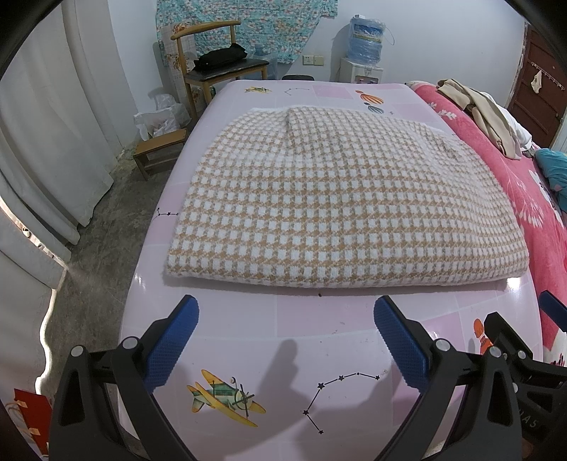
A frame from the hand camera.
Q: I need the actual distance from the tan-and-white houndstooth check at pixel [340, 199] to the point at [225, 90], not the on-screen one.
(A) 23.7 centimetres
(B) 50.1 centimetres
A: (B) 50.1 centimetres
Q: The wooden chair at pixel [220, 67] closer than the tan-and-white houndstooth check at pixel [340, 199]?
(A) No
(B) Yes
A: (A) No
Q: I wonder if the point at [368, 96] is further away from the camera than the point at [295, 186].
(A) Yes
(B) No
A: (A) Yes
Q: Which is nearer to us in this shot, the point at [374, 395] or the point at [150, 75]?
(A) the point at [150, 75]
(B) the point at [374, 395]
A: (B) the point at [374, 395]
Q: How far is the point at [230, 158] from me, looking through this camera?
(A) 12.4 centimetres
(B) 6.7 centimetres
(C) 23.2 centimetres
A: (C) 23.2 centimetres
Q: Is the point at [256, 424] further away from the camera than the point at [225, 90]?
(A) Yes
(B) No
A: (B) No
Q: Please estimate how far the wooden chair at pixel [220, 67] lies from the point at [368, 96].
(A) 50.5 centimetres
(B) 88.0 centimetres
(C) 29.0 centimetres
A: (B) 88.0 centimetres
Q: Estimate, in the real 3D scene, the distance from the point at [374, 395] to the point at [256, 424].
(A) 10.2 centimetres
(B) 30.8 centimetres
(C) 53.4 centimetres
(D) 17.8 centimetres
A: (A) 10.2 centimetres
